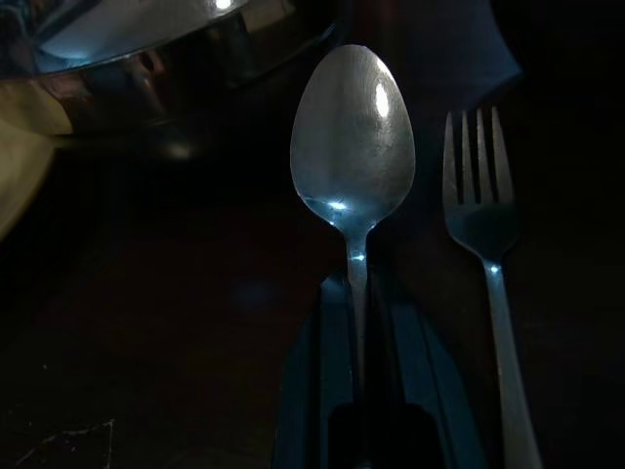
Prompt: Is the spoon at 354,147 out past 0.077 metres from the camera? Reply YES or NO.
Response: YES.

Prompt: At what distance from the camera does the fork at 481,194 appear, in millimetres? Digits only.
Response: 114

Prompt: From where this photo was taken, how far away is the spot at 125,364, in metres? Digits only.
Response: 0.119

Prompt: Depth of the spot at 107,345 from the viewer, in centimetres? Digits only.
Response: 12.4

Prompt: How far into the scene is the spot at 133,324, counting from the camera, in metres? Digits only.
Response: 0.124

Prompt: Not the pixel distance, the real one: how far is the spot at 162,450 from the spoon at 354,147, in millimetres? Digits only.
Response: 97

